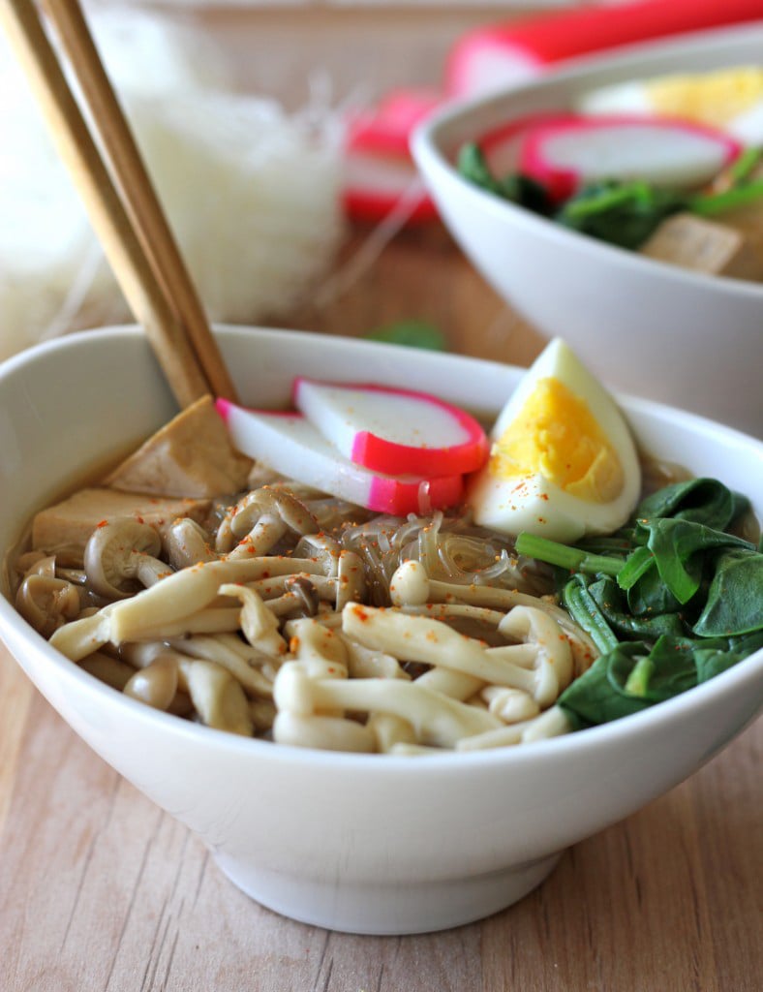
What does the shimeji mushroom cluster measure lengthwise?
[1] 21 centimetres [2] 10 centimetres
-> 2
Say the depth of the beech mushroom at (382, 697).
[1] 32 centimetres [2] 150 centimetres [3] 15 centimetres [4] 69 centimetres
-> 1
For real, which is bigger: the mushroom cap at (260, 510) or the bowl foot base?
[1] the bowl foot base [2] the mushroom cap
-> 1
